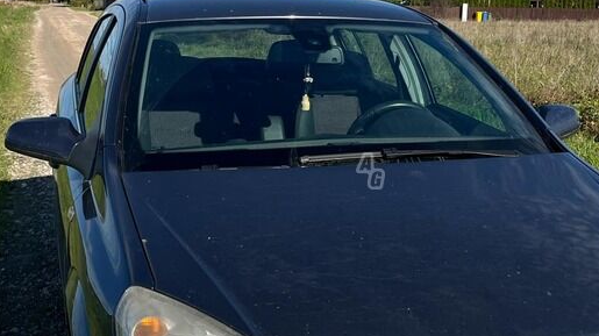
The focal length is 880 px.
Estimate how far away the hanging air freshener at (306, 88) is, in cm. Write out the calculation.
Endpoints: (308, 65), (303, 112)
Actual size ≈ 17.2 cm
Apparent size = √((308 − 303)² + (112 − 65)²) = 47 px
Depth = focal length × actual size ÷ apparent size = 880 × 17.2 ÷ 47 = 322.0 cm
